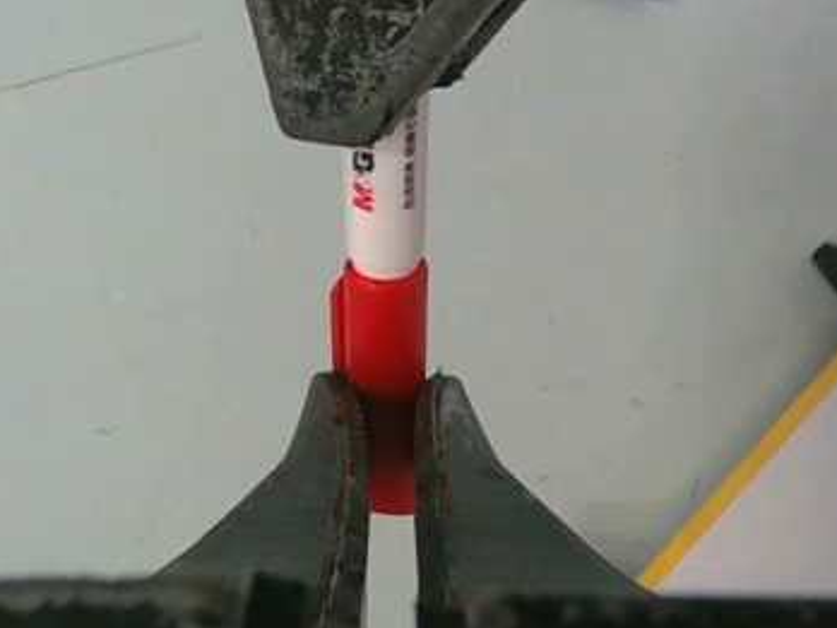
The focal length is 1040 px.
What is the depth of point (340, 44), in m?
0.10
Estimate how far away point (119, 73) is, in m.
0.29
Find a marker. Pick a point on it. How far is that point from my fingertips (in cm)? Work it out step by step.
Where the fingertips would meet: at (398, 390), depth ≈ 14.9 cm
Marker: at (383, 285), depth ≈ 12.6 cm
Ahead = object depth - fingertip depth = 12.6 - 14.9 = -2.3 cm
Right of the fingertips ≈ -0.2 cm
Down from the fingertips ≈ -1.5 cm
Total distance = sqrt(ahead^2 + right^2 + down^2) = sqrt((-2.3)^2 + (-0.2)^2 + (-1.5)^2) = 2.8 cm
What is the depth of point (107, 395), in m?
0.29
